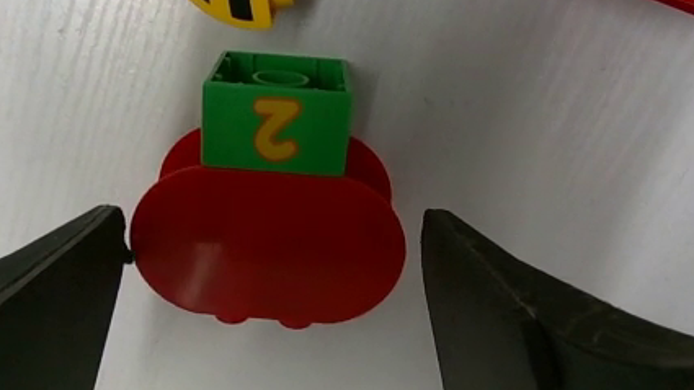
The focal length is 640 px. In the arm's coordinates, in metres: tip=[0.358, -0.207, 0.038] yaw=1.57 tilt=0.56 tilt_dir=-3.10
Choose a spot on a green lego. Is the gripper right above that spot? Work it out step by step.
Green lego: at (278, 111)
Going straight down, the gripper lands at: (270, 223)
Offset right in the image ≈ 0.003 m
Offset up in the image ≈ 0.028 m
Image right, in the arm's axes = (cos(yaw), sin(yaw)) = (cos(1.57), sin(1.57)) = (0.001, 1.000)
Image up, in the arm's axes = (-sin(yaw), cos(yaw)) = (-1.000, 0.001)
Move = offset right × image right + offset up × image up = 0.003 × (0.001, 1.000) + 0.028 × (-1.000, 0.001) = (-0.028, 0.003) m
New position = tip + move = (0.358, -0.207) + (-0.028, 0.003) = (0.330, -0.204) m
Length of the move = √((-0.028)² + 0.003²) = 0.028 m
Lined up (within 0.02 m)? 0.028 ≥ 0.02, so no
